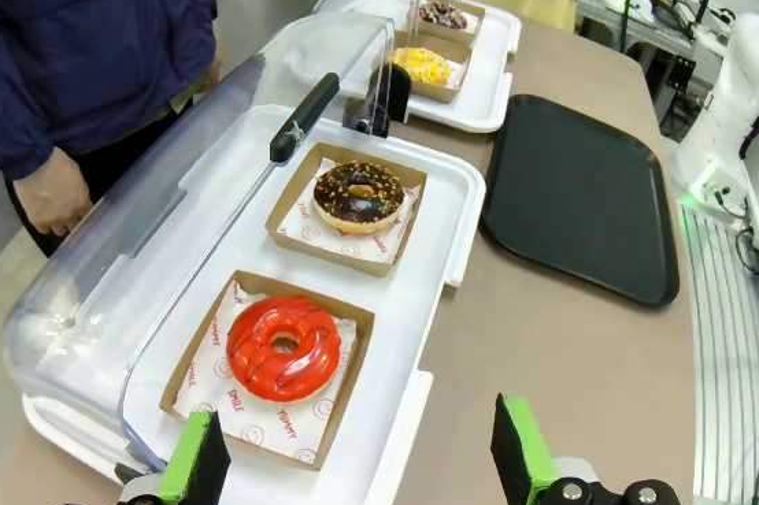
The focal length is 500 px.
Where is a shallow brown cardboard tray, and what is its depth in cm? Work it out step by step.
Pixel: (410, 177)
Edges: (285, 188), (411, 227)
Size in the image = sqrt((411 - 285)**2 + (227 - 188)**2) = 132 px
True size ~ 13.7 cm
Distance from the camera = focal length * true size / size in the image = 500 * 13.7 / 132 = 51.9 cm
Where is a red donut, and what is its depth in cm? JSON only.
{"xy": [280, 375], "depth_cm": 36.7}
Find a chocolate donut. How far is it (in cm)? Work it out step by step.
Pixel: (358, 196)
Edges: (314, 197), (403, 197)
Size in the image = 403 - 314 = 89 px
True size ~ 9.2 cm
Distance from the camera = focal length * true size / size in the image = 500 * 9.2 / 89 = 51.7 cm
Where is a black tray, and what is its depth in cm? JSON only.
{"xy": [574, 203], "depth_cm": 56.4}
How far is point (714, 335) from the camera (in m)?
0.614
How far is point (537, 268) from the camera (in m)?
0.497
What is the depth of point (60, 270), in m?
0.258
